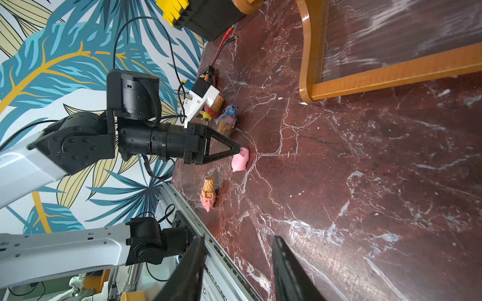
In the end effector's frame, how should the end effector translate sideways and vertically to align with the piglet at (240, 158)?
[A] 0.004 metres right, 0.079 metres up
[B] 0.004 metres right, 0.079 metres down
[B]
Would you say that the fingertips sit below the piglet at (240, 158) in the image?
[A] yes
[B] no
[A]
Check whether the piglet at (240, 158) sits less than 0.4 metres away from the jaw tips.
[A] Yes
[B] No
[A]
